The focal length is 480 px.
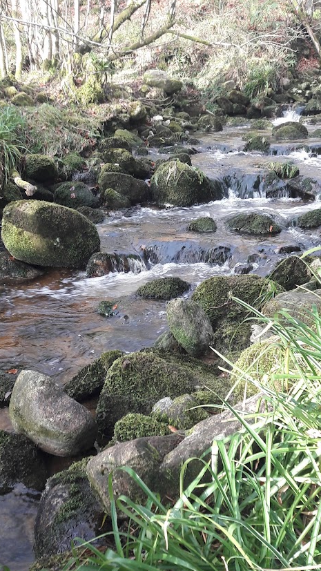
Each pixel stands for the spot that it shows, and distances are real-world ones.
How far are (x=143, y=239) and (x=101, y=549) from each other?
6.58 meters

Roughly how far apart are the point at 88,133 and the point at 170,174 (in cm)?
295

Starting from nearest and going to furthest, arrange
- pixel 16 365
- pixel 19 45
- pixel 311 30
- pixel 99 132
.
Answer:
pixel 16 365, pixel 99 132, pixel 19 45, pixel 311 30

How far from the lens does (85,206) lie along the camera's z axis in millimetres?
9412

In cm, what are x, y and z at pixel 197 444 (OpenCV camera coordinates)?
(17, 74, 219)

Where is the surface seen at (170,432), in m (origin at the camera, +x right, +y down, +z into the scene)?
(0.06, 0.91, 2.91)

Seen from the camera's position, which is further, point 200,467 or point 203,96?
point 203,96

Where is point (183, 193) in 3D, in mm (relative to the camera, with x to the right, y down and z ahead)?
(464, -1893, 10171)

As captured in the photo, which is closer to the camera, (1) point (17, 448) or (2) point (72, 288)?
(1) point (17, 448)

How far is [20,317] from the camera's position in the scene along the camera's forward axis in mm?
5921

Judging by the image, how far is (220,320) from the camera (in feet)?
16.4

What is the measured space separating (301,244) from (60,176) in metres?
4.98

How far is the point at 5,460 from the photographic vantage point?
3.15 metres

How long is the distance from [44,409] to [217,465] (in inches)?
68.7

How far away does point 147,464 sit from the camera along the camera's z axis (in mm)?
2166

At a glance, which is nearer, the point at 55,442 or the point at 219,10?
the point at 55,442

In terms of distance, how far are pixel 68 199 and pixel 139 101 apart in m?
8.25

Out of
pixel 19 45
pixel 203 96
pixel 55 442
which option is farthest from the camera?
pixel 203 96

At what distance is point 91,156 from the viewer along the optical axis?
37.0 feet

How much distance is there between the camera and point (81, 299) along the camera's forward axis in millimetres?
6473

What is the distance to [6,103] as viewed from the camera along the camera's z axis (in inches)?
429

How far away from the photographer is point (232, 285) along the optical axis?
5262 mm

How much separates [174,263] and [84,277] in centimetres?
153
